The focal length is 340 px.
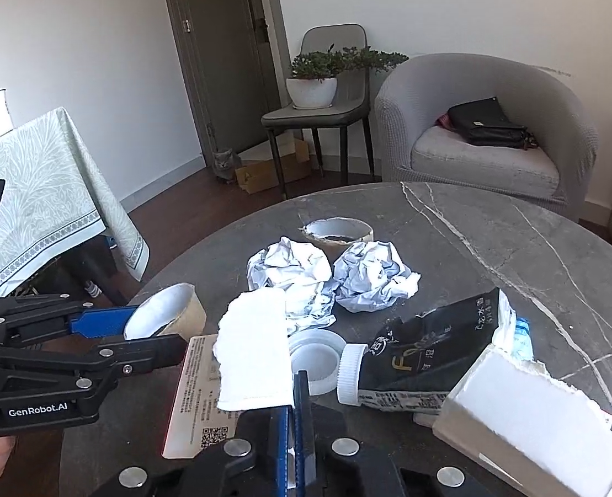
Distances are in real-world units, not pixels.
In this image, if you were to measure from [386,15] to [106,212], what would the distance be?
56.74 inches

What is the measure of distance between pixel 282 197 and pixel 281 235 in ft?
4.61

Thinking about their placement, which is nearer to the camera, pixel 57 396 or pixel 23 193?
pixel 57 396

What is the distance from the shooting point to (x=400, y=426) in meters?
0.14

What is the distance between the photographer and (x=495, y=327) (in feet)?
0.37

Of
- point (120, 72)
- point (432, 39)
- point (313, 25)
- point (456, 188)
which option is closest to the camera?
point (456, 188)

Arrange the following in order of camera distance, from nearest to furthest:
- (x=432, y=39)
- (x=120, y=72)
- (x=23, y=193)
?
(x=23, y=193) < (x=432, y=39) < (x=120, y=72)

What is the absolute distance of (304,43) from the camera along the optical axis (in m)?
1.50

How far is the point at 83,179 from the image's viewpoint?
0.58 metres

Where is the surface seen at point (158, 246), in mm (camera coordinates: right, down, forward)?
(-683, -21, 1471)

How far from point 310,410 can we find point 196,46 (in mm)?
2558

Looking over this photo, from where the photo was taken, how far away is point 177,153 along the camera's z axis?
2.20m

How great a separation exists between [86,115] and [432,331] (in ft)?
6.96

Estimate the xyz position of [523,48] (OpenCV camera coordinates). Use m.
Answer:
(0.923, -0.890, 1.036)

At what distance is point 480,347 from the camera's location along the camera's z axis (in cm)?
11.0

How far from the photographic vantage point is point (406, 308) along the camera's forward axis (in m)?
0.21

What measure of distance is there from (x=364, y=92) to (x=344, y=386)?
1510 millimetres

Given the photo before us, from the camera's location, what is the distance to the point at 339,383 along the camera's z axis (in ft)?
0.47

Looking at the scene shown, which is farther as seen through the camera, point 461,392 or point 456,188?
point 456,188

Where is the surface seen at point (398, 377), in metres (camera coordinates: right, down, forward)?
(0.039, 0.053, 0.131)

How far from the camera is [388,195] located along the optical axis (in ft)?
1.18

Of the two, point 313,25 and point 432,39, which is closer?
point 432,39

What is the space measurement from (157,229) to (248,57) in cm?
167.2
